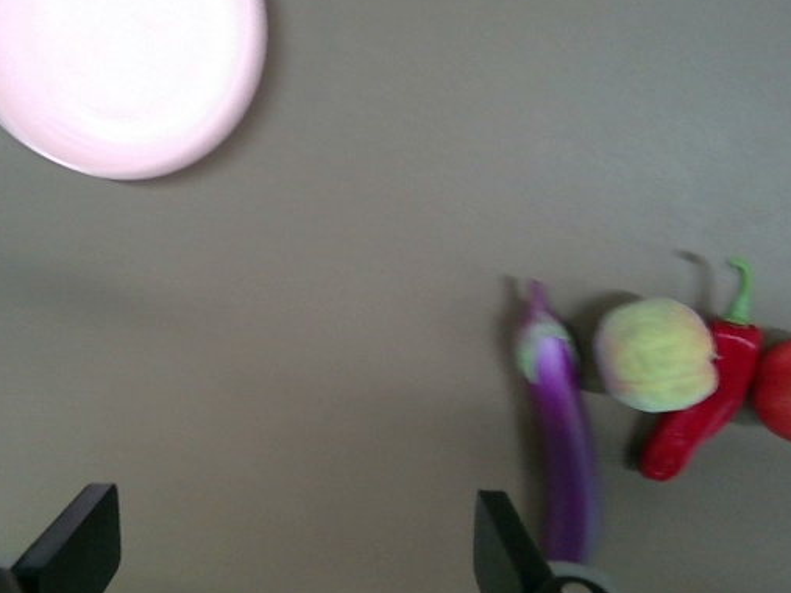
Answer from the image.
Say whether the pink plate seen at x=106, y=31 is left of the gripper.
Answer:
Yes
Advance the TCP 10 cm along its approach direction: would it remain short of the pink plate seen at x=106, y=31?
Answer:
Yes
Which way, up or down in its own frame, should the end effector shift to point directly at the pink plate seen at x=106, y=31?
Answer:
Up
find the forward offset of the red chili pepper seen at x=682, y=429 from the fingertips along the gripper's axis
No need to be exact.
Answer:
27 cm
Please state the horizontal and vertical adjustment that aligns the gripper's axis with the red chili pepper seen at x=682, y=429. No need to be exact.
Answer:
Right 26 cm, down 6 cm
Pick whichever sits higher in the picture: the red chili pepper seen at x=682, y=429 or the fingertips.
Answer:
The red chili pepper seen at x=682, y=429
